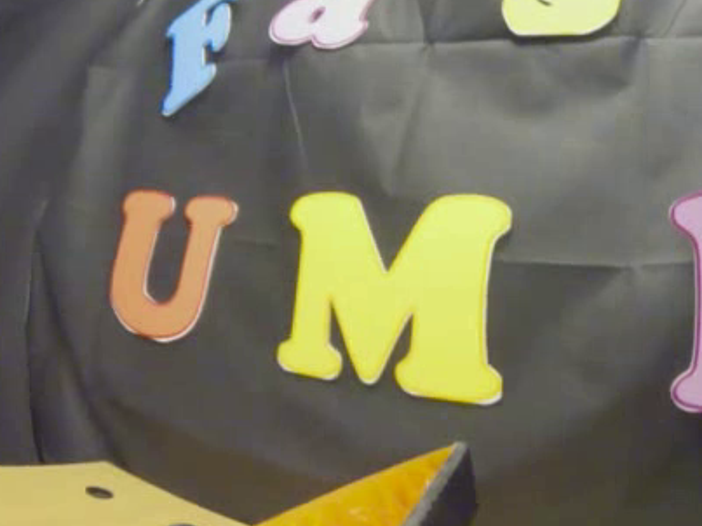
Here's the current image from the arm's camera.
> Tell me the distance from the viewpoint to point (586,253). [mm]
Depth: 655 mm.
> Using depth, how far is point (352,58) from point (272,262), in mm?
The distance is about 420 mm.
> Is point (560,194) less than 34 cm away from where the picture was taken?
No
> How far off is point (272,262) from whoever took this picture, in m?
Depth: 0.926 m.
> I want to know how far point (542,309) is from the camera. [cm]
Somewhere near 67.4 cm.
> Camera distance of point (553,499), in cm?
Looks like 64.0 cm.
